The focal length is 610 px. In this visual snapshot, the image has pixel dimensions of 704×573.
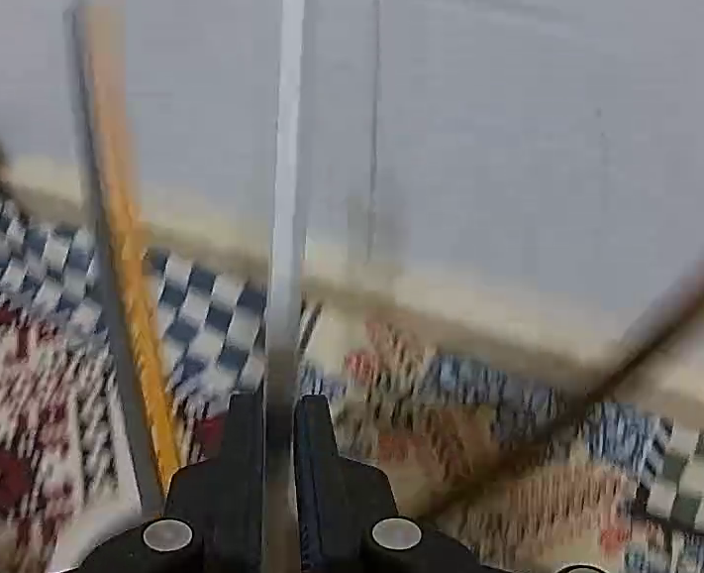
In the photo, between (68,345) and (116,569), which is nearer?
(116,569)

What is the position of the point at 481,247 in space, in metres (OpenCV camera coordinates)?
(0.053, -0.016, 0.245)

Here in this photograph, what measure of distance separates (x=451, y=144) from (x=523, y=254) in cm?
5.5

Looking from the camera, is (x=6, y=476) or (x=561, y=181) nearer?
(x=561, y=181)

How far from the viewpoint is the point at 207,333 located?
0.289 m

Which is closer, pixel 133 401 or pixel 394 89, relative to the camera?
pixel 133 401

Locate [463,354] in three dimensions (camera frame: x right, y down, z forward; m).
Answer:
(0.049, 0.030, 0.264)

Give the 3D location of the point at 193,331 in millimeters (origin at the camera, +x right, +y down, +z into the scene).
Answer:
(-77, 22, 291)

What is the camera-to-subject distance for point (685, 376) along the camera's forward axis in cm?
23.7

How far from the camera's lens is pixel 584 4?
16.3 cm

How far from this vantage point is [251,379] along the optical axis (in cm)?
27.9

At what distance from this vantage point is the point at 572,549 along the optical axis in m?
0.225

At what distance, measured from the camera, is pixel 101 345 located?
0.290 m

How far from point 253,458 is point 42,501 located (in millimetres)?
180

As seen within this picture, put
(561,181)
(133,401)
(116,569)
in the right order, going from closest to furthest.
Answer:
1. (116,569)
2. (133,401)
3. (561,181)

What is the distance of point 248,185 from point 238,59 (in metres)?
0.064

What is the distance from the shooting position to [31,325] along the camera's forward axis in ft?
0.974

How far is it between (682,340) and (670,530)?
3.28 inches

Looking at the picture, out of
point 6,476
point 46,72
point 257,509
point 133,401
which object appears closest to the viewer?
point 257,509

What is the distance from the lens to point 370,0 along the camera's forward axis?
189 mm

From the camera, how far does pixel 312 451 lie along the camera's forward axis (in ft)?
0.359

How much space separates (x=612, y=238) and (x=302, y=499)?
0.551 ft

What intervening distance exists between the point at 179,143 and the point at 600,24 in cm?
19.0
